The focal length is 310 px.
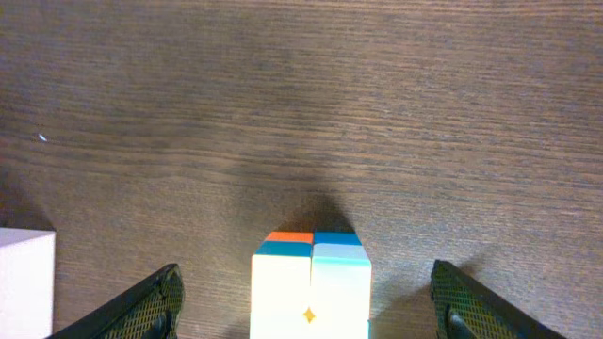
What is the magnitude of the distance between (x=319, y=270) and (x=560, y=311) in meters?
0.14

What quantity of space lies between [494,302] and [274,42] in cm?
16.0

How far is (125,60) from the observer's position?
184 millimetres

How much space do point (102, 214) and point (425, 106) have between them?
0.20m

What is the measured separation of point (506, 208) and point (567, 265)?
0.145ft

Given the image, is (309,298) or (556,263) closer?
(309,298)

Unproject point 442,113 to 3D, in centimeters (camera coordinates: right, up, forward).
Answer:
(8.0, 3.1, 16.9)

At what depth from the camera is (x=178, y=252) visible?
0.18 m

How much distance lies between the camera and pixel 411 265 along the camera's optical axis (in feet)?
0.56

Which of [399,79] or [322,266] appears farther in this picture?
[399,79]

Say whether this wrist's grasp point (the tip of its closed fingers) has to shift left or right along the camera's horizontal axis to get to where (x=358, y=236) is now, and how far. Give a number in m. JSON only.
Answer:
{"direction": "right", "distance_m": 0.034}

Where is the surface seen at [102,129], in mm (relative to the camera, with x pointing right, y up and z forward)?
(-120, 24, 185)

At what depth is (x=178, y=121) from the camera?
181 millimetres

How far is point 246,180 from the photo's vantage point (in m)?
0.18

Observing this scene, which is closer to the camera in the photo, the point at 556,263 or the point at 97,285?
the point at 556,263

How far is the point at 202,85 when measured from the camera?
180 millimetres

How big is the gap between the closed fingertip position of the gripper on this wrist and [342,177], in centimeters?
8.8

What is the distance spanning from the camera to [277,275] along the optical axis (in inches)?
4.99

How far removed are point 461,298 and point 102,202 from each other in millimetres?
195

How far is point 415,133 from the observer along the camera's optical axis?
0.17m

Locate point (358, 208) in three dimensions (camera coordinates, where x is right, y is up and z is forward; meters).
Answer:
(0.034, -0.023, 0.173)

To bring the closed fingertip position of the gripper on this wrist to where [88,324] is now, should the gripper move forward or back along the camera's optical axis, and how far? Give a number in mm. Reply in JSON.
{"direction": "back", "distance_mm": 34}

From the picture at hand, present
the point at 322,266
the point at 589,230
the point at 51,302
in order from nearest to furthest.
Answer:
the point at 322,266
the point at 589,230
the point at 51,302

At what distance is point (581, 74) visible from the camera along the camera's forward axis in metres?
0.16

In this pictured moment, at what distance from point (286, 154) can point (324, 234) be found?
50mm

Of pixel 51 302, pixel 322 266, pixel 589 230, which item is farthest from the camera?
pixel 51 302

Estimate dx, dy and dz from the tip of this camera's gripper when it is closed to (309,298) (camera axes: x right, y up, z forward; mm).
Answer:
(5, -19, 31)
